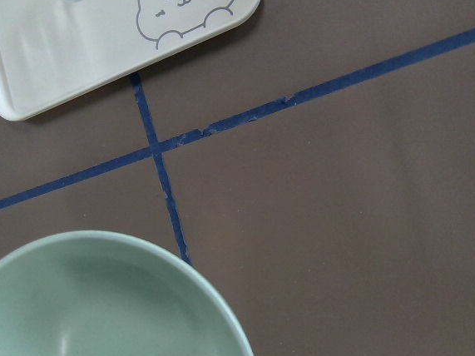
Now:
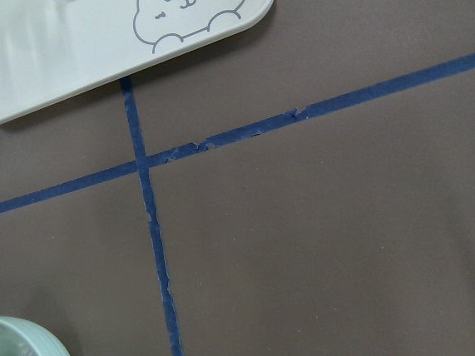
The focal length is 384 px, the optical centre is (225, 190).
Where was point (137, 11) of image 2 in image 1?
[139, 9]
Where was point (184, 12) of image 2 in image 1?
[181, 9]
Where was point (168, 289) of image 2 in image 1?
[186, 253]
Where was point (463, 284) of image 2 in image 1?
[426, 239]
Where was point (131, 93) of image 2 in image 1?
[140, 86]
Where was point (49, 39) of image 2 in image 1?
[61, 38]
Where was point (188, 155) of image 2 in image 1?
[194, 140]
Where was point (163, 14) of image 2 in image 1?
[162, 12]
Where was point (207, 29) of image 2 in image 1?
[203, 25]
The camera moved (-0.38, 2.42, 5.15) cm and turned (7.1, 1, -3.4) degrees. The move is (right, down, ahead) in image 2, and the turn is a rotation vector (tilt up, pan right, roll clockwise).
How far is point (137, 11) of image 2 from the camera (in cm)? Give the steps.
Same point in image 1: (139, 9)
Lens distortion: small
Corrected for the turn = (139, 9) rotated by (-7.1, -1, 3.4) degrees = (145, 59)
Parallax in y = 59 - 11 = 48 px
Pixels from centre = 59 - 190 = -131 px
Depth = (focal length × move down - pixels from centre × move ahead) / parallax = (384 × 2.42 - (-131) × 5.15) / 48 = (929.28 - (-674.65)) / 48 = 1603.93 / 48 = 33.4 cm
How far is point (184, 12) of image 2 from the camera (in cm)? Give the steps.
Same point in image 1: (181, 9)
Lens distortion: small
Corrected for the turn = (181, 9) rotated by (-7.1, -1, 3.4) degrees = (185, 62)
Parallax in y = 62 - 12 = 50 px
Pixels from centre = 62 - 190 = -128 px
Depth = (focal length × move down - pixels from centre × move ahead) / parallax = (384 × 2.42 - (-128) × 5.15) / 50 = (929.28 - (-659.2)) / 50 = 1588.48 / 50 = 31.8 cm
